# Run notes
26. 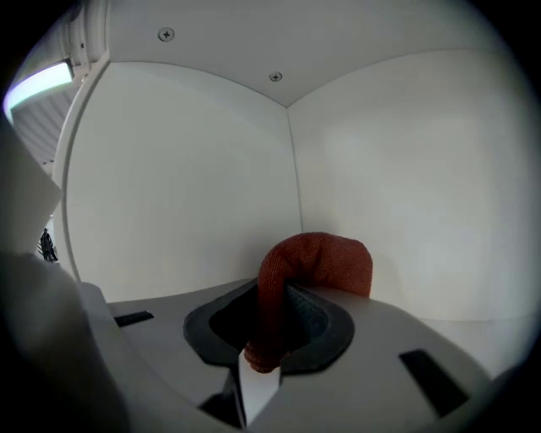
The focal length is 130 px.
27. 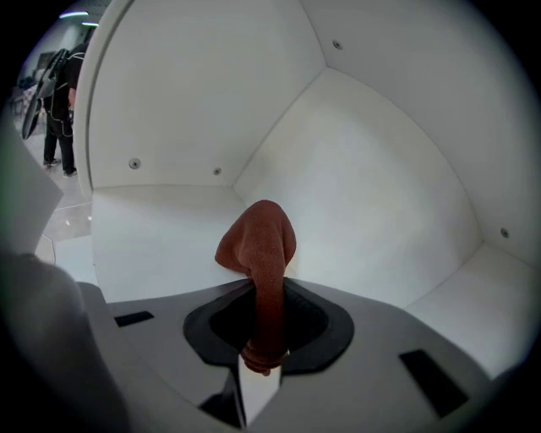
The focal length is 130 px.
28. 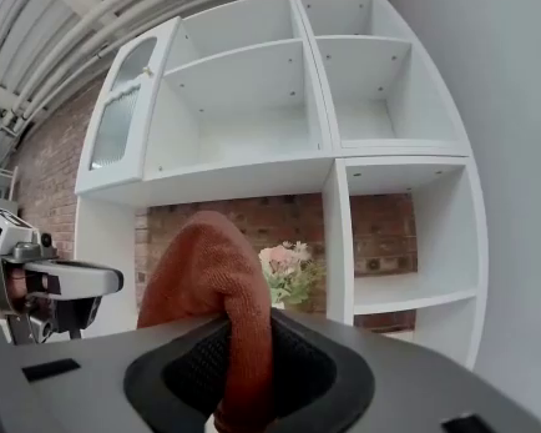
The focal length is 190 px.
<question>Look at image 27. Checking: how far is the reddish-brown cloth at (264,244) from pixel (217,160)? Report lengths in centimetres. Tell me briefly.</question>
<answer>About 16.9 cm apart.</answer>
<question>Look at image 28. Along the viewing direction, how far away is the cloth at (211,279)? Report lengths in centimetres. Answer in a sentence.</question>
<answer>The depth is 10.1 cm.</answer>
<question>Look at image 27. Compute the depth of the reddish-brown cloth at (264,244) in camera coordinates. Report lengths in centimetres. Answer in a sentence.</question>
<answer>I'd say 10.5 cm.</answer>
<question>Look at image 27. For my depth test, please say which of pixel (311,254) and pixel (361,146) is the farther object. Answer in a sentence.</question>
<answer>I'd go with pixel (311,254).</answer>
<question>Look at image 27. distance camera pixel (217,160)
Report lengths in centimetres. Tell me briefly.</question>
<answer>19.4 cm.</answer>
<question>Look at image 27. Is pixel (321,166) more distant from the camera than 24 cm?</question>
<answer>nope</answer>
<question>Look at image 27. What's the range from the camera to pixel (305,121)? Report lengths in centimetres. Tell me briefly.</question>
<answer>About 17.8 cm.</answer>
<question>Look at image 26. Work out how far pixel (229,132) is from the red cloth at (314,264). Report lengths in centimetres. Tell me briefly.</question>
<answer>Close to 15.4 cm.</answer>
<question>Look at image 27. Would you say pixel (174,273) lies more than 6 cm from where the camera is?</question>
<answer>yep</answer>
